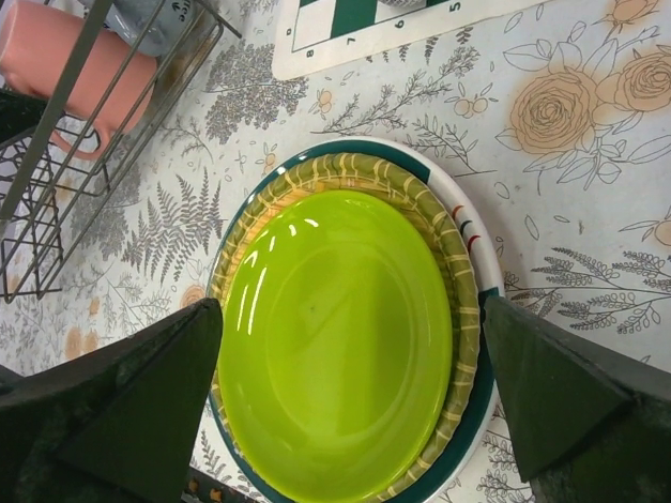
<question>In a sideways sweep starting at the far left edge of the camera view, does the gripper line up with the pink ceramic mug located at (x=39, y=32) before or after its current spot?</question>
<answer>before</answer>
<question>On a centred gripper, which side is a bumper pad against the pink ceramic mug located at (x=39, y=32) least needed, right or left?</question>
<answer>right</answer>
